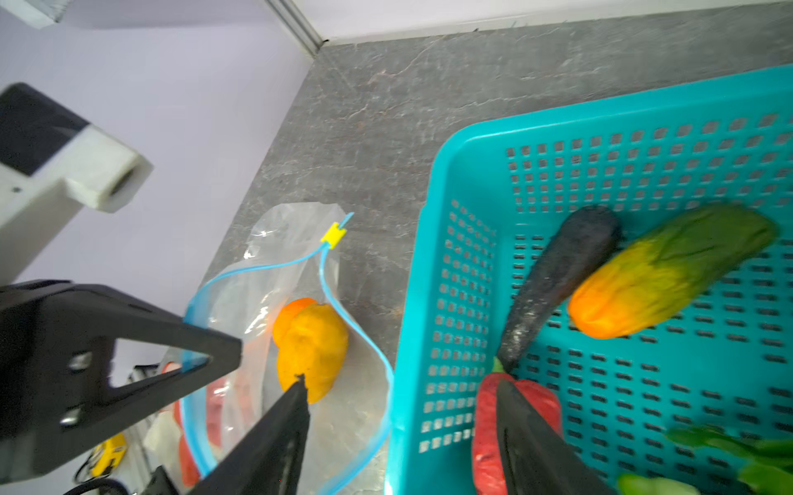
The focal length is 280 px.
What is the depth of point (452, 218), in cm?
21.6
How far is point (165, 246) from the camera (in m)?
0.530
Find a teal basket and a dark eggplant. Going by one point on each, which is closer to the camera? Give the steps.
Teal basket: pixel (651, 153), depth ≈ 18.1 cm
Dark eggplant: pixel (582, 244), depth ≈ 21.2 cm
Comparison: 18.1 < 21.2
Closer to the camera: teal basket
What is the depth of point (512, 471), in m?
0.080
